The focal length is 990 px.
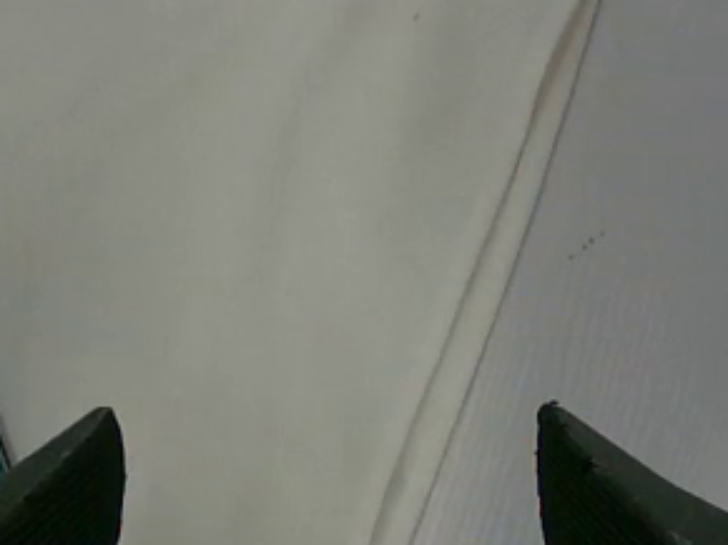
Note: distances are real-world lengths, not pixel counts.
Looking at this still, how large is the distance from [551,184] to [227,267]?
0.388 ft

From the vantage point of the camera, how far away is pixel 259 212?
0.35 meters

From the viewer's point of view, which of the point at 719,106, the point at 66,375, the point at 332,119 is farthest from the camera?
the point at 66,375

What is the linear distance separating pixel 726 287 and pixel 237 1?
19.3 cm

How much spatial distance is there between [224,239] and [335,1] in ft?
0.30

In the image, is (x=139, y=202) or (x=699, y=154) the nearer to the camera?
(x=699, y=154)

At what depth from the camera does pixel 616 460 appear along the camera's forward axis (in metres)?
0.12

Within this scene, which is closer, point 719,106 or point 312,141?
point 719,106

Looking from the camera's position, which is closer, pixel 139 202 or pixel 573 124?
pixel 573 124

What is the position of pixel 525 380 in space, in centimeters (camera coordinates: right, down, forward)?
(5.3, 3.5, 32.4)

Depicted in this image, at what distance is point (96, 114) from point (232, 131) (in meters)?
0.06

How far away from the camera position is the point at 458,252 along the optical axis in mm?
329

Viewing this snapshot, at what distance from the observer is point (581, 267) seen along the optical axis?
12.51 inches

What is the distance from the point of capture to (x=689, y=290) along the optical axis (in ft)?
1.01

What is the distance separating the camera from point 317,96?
34.3cm

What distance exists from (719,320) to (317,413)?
0.14 m

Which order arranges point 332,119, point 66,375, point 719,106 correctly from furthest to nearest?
point 66,375 → point 332,119 → point 719,106

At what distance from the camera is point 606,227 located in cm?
31.5

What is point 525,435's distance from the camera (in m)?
0.32

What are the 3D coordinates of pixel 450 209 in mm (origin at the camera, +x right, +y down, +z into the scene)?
(29, -21, 329)

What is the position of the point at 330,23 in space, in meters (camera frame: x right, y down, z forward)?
(-0.012, -0.086, 0.341)

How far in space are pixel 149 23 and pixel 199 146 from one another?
5.1cm

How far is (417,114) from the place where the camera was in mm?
332
